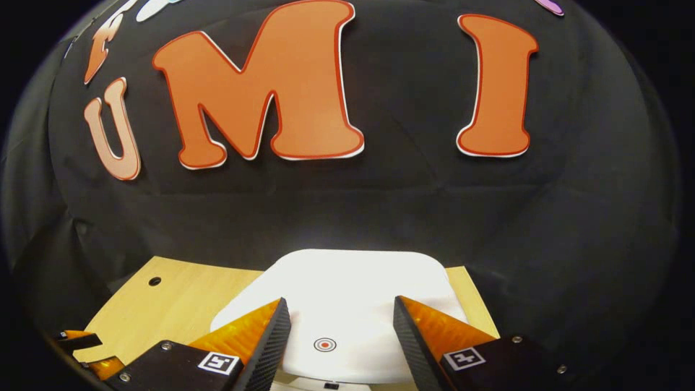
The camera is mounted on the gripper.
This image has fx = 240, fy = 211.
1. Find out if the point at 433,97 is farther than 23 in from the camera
nope
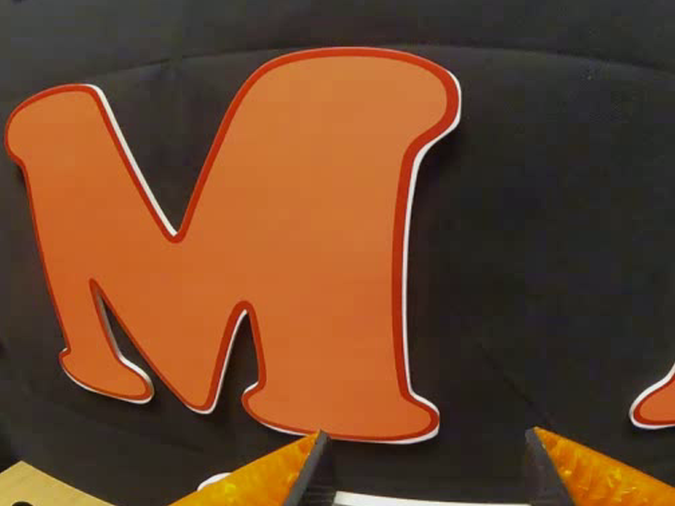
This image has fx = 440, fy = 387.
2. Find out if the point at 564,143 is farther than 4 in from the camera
yep
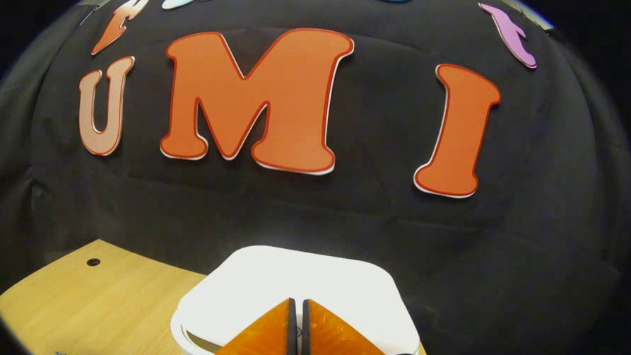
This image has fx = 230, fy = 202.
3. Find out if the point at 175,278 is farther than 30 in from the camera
nope
